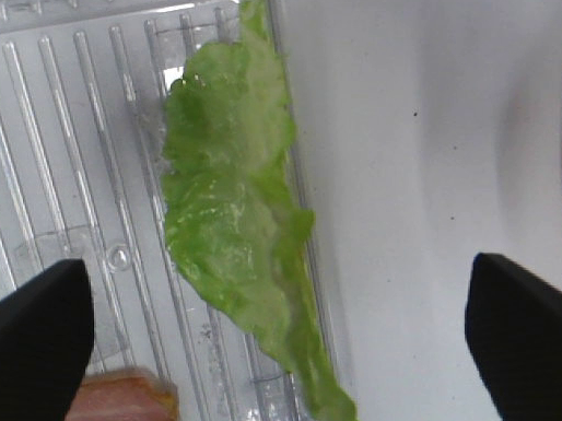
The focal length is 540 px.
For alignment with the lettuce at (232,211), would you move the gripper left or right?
Left.

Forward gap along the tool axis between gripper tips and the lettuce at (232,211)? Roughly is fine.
5 centimeters.

